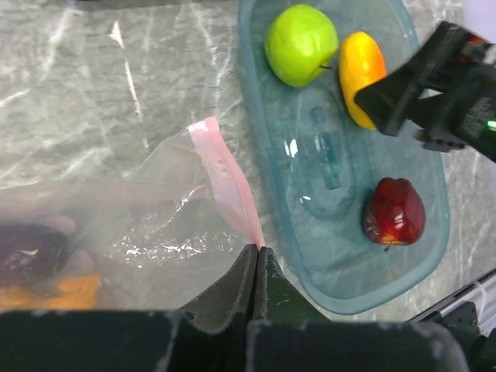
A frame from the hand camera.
Does a 43 mm opening suffice to grasp the green apple across its width? Yes or no?
Answer: no
What's the range from the camera to the green apple (mm)? Tell me briefly.
Answer: Looks like 348 mm.
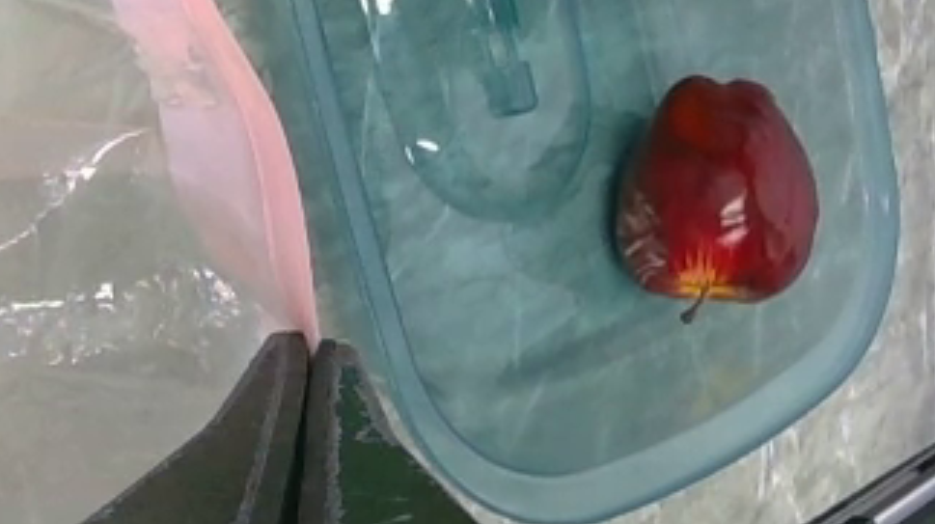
Does a 38 mm opening suffice to grasp the red apple across its width? Yes or no?
Answer: no
What's the range from the camera to the teal tray (mm)? Tell me briefly.
Answer: Looks like 434 mm.
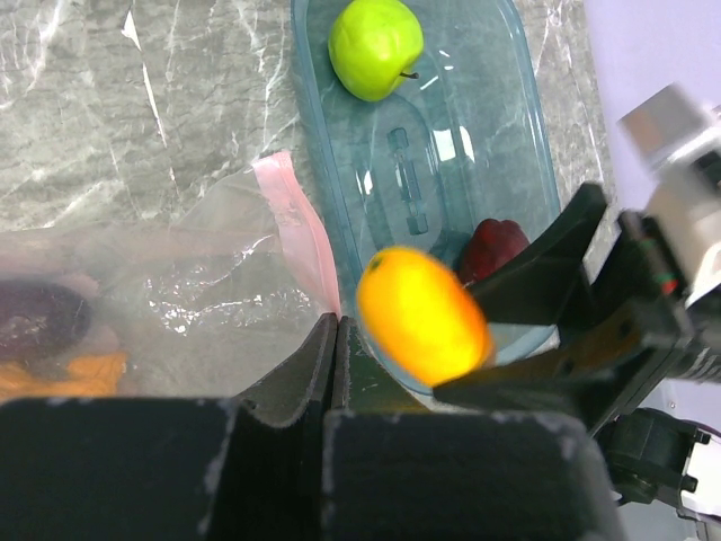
Does a 30 mm opening suffice to grasp the orange at <424, 320> across its width? Yes or no?
Answer: no
What's the range from the camera to the red apple (mm)? Tell me briefly.
Answer: Looks like 426 mm.
